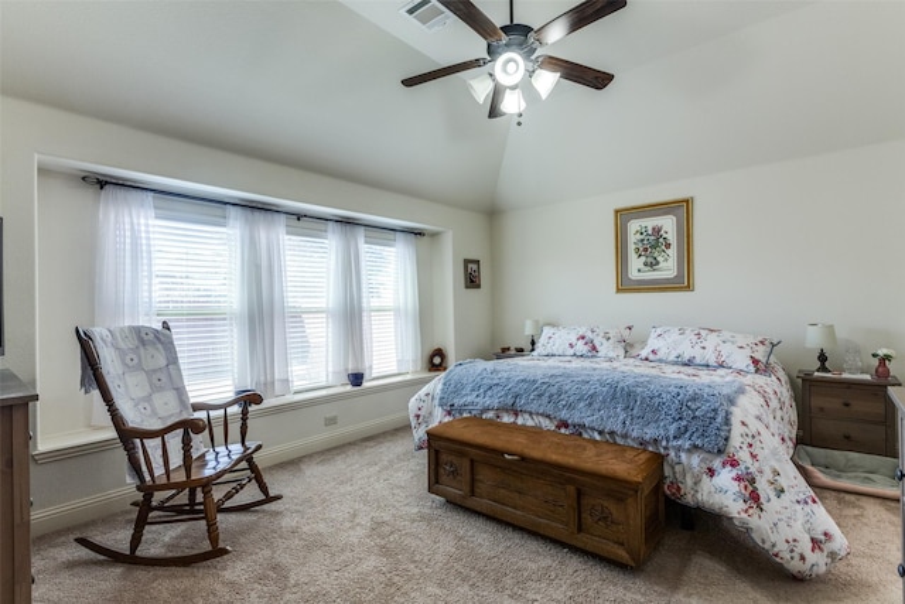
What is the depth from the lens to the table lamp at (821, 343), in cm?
302.1
